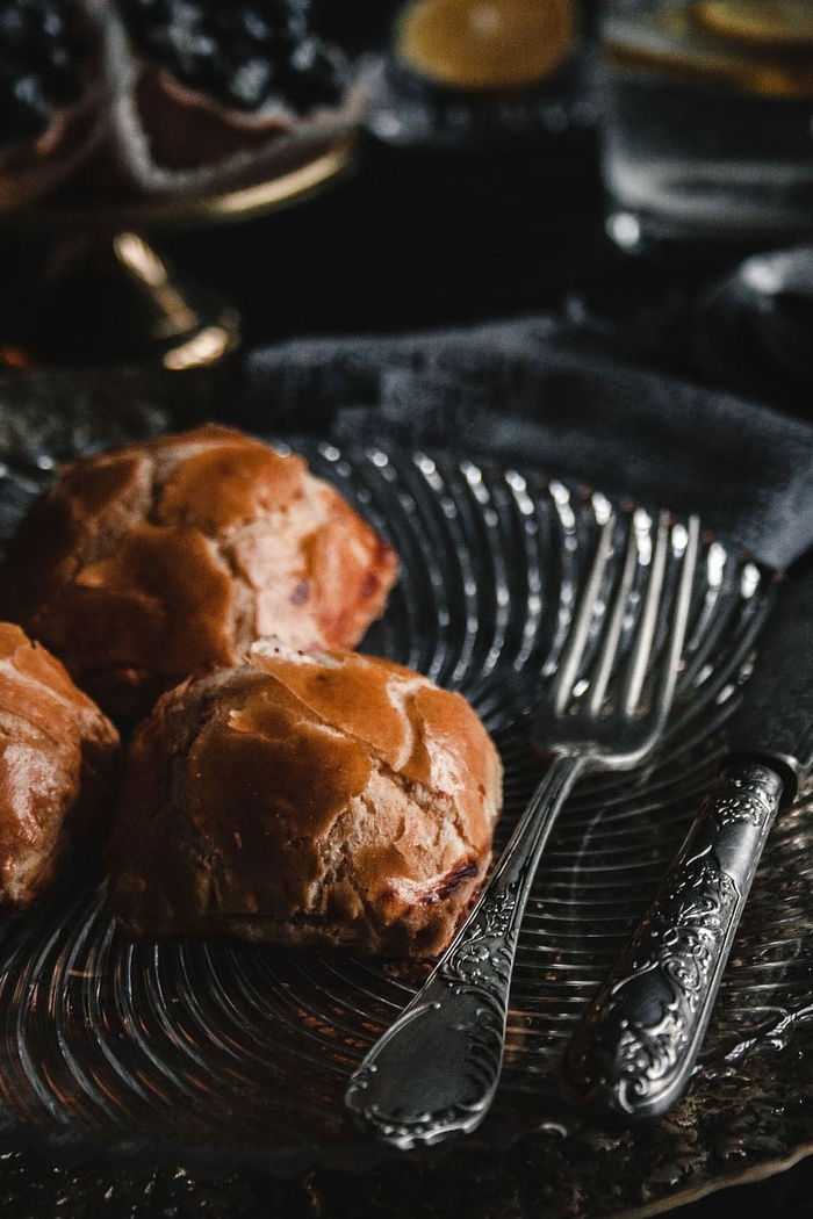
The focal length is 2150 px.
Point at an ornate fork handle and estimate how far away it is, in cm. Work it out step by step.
Position in the image: (462, 1002)
Opposite edges: (396, 1145), (572, 757)
Size in pixels = √((572 - 396)² + (1145 - 757)²) = 426 px
Physical size ≈ 6.9 cm
Distance = focal length × physical size / size in pixels = 2150 × 6.9 / 426 = 34.8 cm
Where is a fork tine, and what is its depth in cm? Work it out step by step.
Position in the image: (583, 615)
Opposite edges: (556, 713), (614, 513)
Size in pixels = √((614 - 556)² + (713 - 513)²) = 208 px
Physical size ≈ 4.6 cm
Distance = focal length × physical size / size in pixels = 2150 × 4.6 / 208 = 47.5 cm
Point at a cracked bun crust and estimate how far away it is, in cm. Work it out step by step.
Position in the image: (304, 808)
Opposite edges: (115, 820), (498, 794)
Size in pixels = √((498 - 115)² + (820 - 794)²) = 384 px
Physical size ≈ 6.8 cm
Distance = focal length × physical size / size in pixels = 2150 × 6.8 / 384 = 38.1 cm
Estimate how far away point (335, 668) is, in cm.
40.3
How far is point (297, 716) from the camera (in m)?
0.387
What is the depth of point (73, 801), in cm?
39.7
